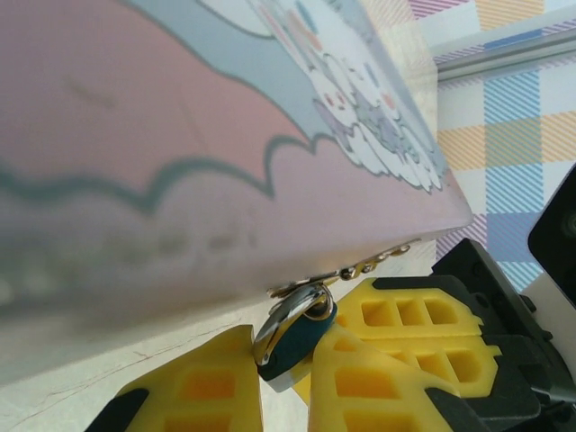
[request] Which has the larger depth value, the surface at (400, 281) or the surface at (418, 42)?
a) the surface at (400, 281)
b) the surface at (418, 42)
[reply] b) the surface at (418, 42)
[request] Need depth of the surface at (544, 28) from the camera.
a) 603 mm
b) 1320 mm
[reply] a) 603 mm
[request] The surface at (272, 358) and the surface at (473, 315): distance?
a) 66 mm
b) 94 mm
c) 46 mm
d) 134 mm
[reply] b) 94 mm
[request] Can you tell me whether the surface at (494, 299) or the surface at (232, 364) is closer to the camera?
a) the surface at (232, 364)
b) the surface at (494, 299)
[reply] a) the surface at (232, 364)
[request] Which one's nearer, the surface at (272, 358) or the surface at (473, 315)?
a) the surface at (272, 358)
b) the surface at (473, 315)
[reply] a) the surface at (272, 358)
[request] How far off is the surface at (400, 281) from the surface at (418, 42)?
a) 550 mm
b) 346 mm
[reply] a) 550 mm
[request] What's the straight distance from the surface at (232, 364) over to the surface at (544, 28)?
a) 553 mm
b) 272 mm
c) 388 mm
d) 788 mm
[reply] d) 788 mm
